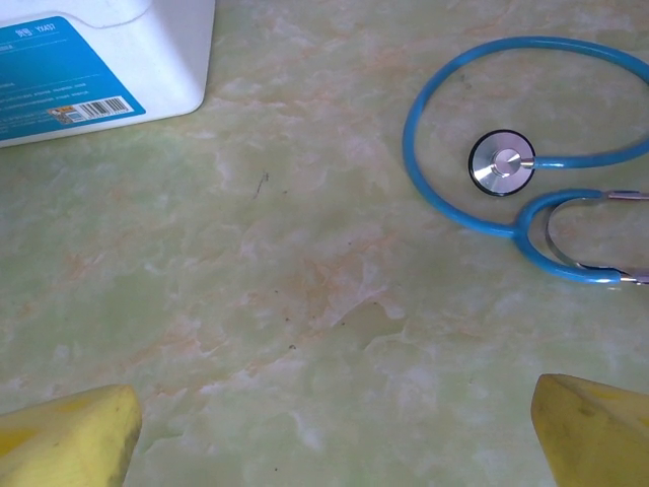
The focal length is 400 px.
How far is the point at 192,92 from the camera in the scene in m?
0.350

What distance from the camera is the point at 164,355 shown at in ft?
0.907

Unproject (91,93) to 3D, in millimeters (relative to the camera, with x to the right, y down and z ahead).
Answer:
(-199, -127, 330)

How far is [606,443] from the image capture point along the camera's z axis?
69 millimetres

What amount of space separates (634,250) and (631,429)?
237 mm

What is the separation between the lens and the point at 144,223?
1.074 feet

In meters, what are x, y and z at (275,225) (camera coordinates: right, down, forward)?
(-0.040, -0.014, 0.304)

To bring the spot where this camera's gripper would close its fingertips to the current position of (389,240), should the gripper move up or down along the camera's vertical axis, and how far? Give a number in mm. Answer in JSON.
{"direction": "up", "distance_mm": 39}

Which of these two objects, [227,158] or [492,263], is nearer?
[492,263]

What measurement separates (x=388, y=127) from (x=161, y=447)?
28.5cm

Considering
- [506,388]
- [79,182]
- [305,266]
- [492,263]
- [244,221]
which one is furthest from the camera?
[79,182]

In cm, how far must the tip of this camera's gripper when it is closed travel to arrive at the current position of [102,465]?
5.0

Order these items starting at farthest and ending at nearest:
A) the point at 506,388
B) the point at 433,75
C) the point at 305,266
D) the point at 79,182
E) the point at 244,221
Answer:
the point at 79,182 → the point at 433,75 → the point at 244,221 → the point at 305,266 → the point at 506,388

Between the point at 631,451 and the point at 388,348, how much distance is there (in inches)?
7.52

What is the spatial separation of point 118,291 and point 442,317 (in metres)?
0.242

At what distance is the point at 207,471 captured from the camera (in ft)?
0.787

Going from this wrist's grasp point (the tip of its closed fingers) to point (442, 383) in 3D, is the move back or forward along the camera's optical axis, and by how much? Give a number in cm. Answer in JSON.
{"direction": "forward", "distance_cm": 14.5}

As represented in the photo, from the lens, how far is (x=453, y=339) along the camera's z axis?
247 millimetres

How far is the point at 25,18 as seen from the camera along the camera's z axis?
0.868 ft

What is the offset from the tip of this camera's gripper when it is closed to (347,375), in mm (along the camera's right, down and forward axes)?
(11, 47, 157)

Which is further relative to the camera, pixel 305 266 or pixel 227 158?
pixel 227 158

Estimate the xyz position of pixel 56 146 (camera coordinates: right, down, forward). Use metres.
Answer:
(-0.267, -0.096, 0.385)

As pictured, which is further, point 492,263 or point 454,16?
point 454,16

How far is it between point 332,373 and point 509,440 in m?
0.108

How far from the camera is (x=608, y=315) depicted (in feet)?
0.777

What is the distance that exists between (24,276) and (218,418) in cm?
21.5

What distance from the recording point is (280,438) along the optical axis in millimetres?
241
